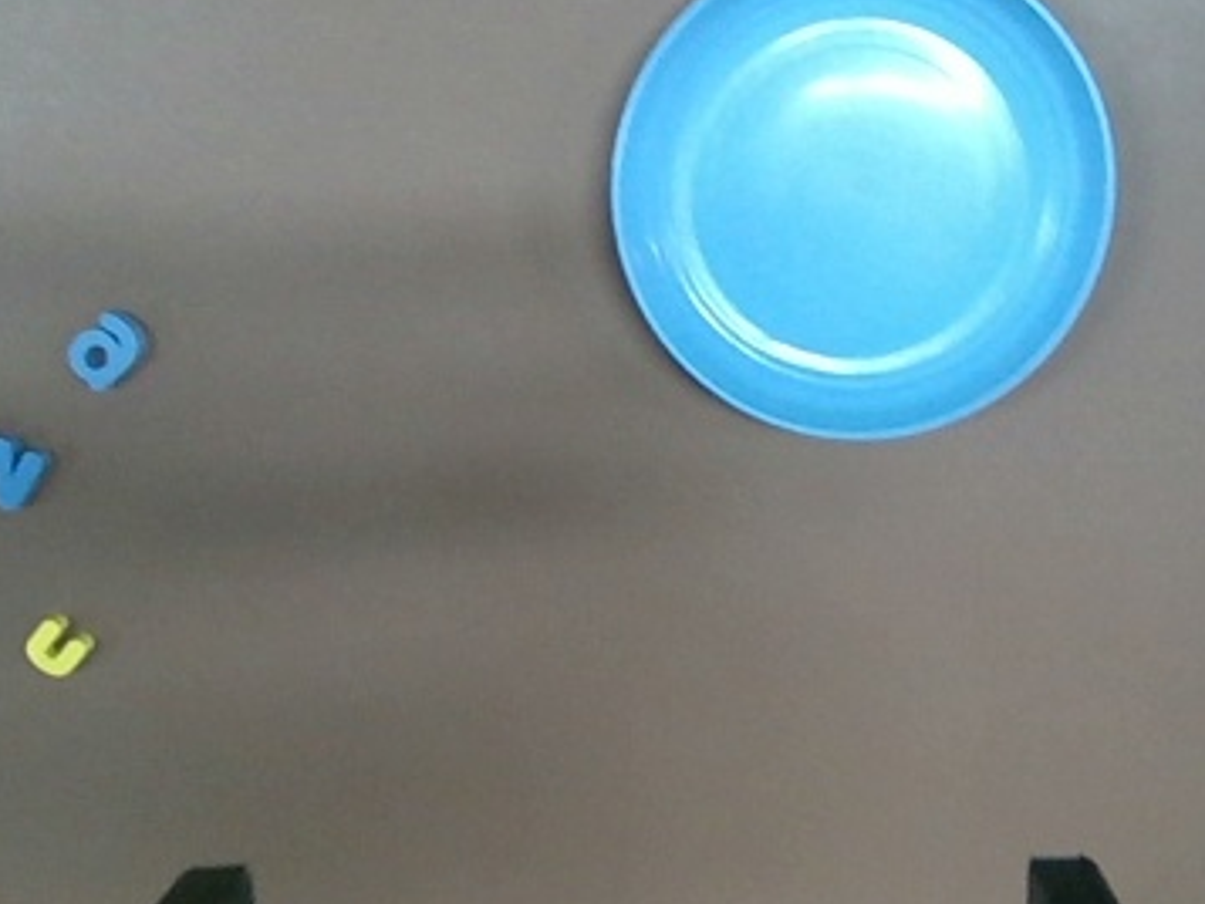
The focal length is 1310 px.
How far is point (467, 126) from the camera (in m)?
0.54
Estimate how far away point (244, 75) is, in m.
0.54
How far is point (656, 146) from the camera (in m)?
0.52
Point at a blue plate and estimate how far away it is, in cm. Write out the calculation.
Position in the image: (865, 160)
Edge pixels: (612, 187), (1115, 187)
Apparent span = 1115 - 612 = 503 px
Physical span ≈ 19.7 cm
Depth = focal length · physical span / apparent span = 1310 · 19.7 / 503 = 51.3 cm
